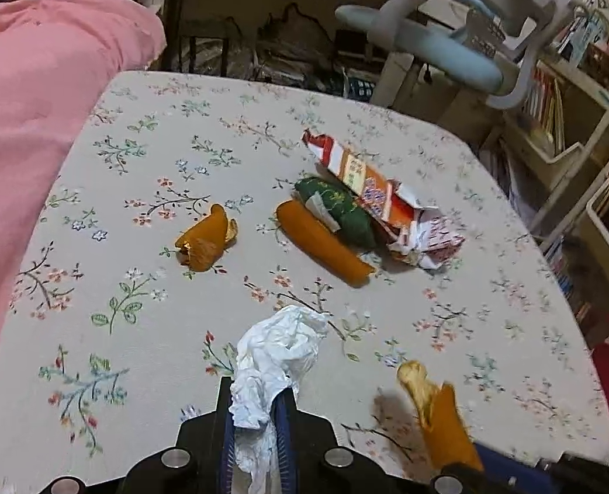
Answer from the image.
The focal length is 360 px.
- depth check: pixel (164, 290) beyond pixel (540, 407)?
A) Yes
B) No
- B) No
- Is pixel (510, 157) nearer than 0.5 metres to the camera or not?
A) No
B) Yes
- A) No
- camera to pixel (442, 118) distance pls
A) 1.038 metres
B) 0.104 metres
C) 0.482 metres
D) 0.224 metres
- A) 1.038 metres
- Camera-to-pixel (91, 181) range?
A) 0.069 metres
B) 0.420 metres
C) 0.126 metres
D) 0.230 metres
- D) 0.230 metres
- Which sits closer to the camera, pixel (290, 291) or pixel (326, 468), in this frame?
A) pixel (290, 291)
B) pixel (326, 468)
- B) pixel (326, 468)
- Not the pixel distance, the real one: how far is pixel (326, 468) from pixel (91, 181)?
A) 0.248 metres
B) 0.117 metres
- A) 0.248 metres
